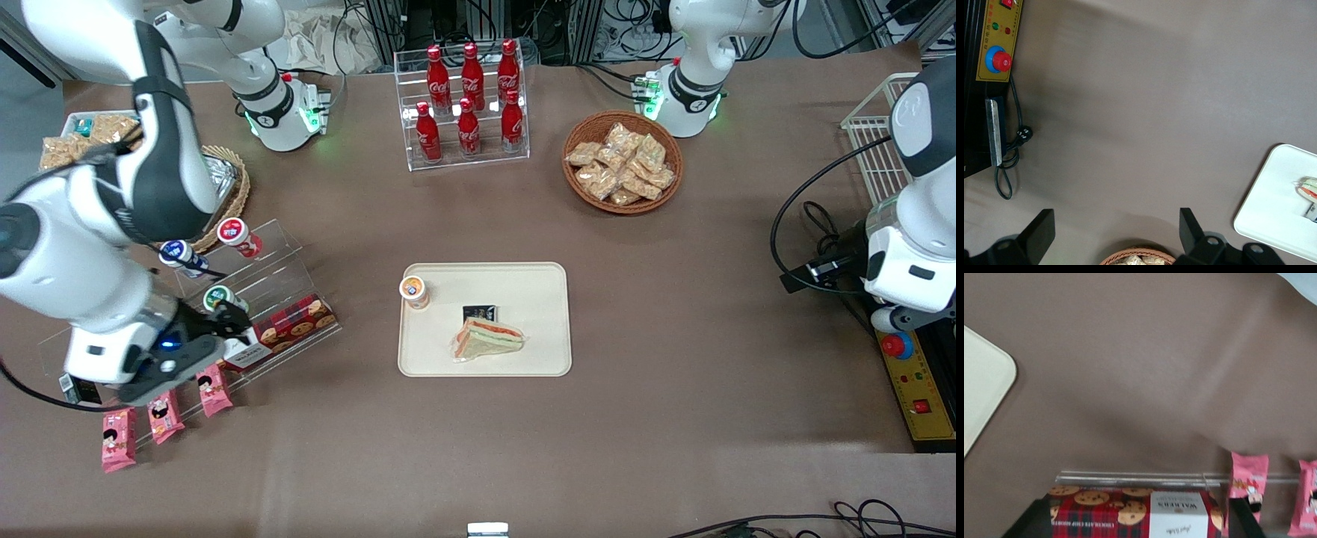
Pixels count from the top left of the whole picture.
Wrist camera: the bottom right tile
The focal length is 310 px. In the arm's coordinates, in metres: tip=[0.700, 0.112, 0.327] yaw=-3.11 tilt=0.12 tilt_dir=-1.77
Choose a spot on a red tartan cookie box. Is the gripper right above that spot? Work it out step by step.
Red tartan cookie box: pixel (1134, 517)
Spot straight below the gripper: (1151, 427)
Error right in the picture ≈ -0.022 m
Error up in the picture ≈ -0.097 m
Picture right, in the arm's axes = (cos(yaw), sin(yaw)) = (cos(-3.11), sin(-3.11)) = (-1.000, -0.032)
Picture up, in the arm's axes = (-sin(yaw), cos(yaw)) = (0.032, -1.000)
Move = error right · picture right + error up · picture up = -0.022 · (-1.000, -0.032) + (-0.097) · (0.032, -1.000) = (0.019, 0.098) m
Target = tip + move = (0.700, 0.112) + (0.019, 0.098) = (0.719, 0.210) m
Distance to move = √(0.019² + 0.098²) = 0.100 m
Lined up (within 0.02 m)? 0.100 ≥ 0.02, so no
